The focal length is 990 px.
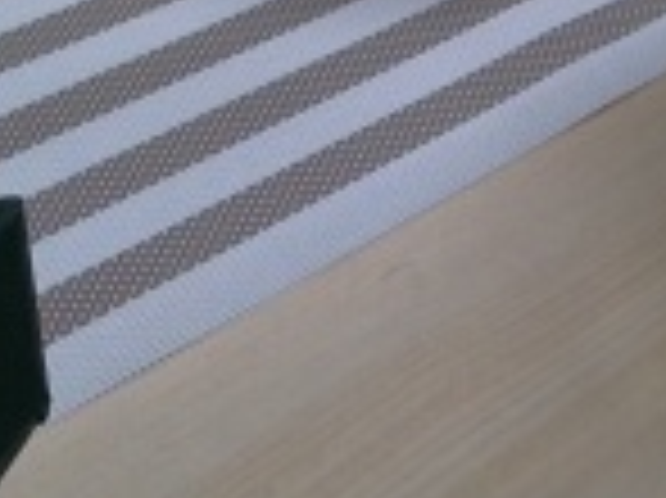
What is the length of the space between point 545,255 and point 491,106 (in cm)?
4.2

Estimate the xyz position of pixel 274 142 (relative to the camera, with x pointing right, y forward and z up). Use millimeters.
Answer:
(-13, 230, 25)

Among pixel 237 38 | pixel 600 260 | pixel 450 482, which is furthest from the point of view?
pixel 237 38

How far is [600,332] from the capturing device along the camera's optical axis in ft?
0.693

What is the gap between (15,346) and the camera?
9.0 cm

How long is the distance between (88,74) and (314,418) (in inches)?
3.93

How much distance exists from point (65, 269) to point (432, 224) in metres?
0.080

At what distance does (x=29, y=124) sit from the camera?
23.0cm

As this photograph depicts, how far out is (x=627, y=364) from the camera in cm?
20.8

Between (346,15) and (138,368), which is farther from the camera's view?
(346,15)

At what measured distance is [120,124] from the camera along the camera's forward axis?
0.757ft

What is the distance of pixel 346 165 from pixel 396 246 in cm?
2.4

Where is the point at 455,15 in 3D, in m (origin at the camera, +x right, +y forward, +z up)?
(0.032, 0.252, 0.061)

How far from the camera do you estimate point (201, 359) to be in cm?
20.5

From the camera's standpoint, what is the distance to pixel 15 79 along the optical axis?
235mm

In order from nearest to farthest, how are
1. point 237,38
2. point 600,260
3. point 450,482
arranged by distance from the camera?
1. point 450,482
2. point 600,260
3. point 237,38

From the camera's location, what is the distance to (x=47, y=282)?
0.691ft

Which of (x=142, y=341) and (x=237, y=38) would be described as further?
(x=237, y=38)

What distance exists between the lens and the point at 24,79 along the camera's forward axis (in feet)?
0.773

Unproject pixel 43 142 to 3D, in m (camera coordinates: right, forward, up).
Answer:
(-0.065, 0.227, 0.024)

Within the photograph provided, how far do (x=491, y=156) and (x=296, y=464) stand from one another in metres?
0.086

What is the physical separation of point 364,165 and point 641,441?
0.283 ft
